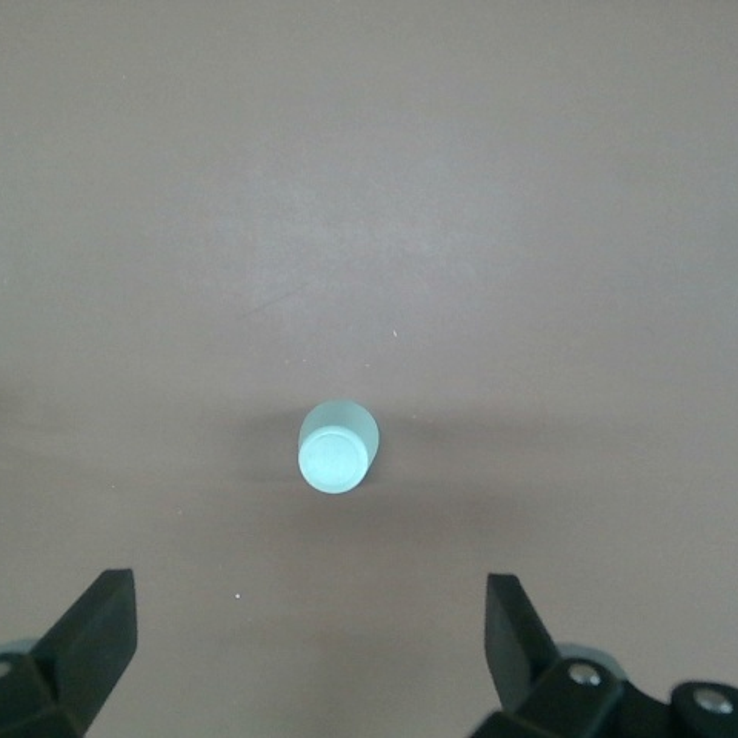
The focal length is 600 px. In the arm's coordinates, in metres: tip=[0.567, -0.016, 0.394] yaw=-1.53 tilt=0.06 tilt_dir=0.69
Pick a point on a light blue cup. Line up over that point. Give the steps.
Light blue cup: pixel (340, 431)
Going straight down, the gripper lands at: (355, 408)
Gap right in the picture ~ -0.010 m
Gap up in the picture ~ -0.011 m
Picture right, in the arm's axes = (cos(yaw), sin(yaw)) = (cos(-1.53), sin(-1.53)) = (0.041, -0.999)
Picture up, in the arm's axes = (-sin(yaw), cos(yaw)) = (0.999, 0.041)
Move = gap right * picture right + gap up * picture up = -0.010 * (0.041, -0.999) + (-0.011) * (0.999, 0.041) = (-0.011, 0.010) m
Target = tip + move = (0.567, -0.016) + (-0.011, 0.010) = (0.556, -0.006) m
Length of the move = sqrt((-0.011)**2 + 0.010**2) = 0.015 m
Already lined up (within 0.02 m)? 0.015 < 0.02, so yes
